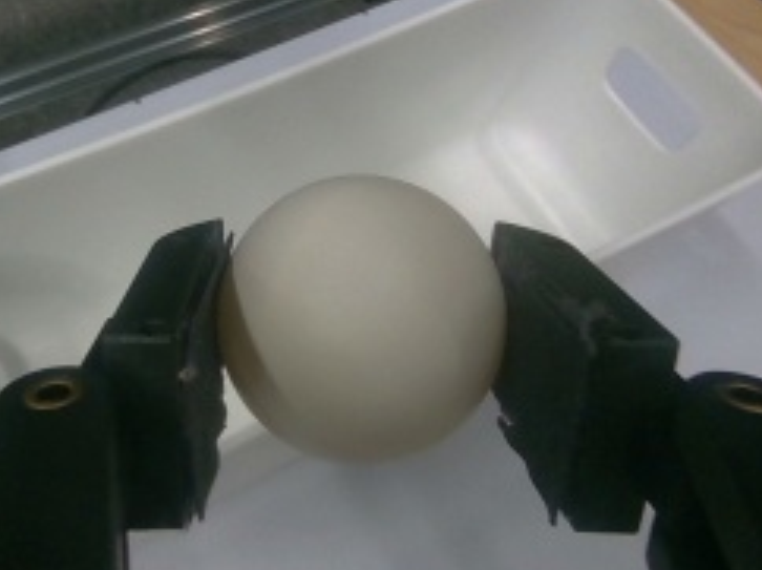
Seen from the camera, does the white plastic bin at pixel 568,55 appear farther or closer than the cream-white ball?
Farther
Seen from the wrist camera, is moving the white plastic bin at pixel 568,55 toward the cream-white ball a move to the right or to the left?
Left
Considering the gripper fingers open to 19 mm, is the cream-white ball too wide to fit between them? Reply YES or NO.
YES
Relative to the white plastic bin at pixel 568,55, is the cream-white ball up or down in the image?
Down
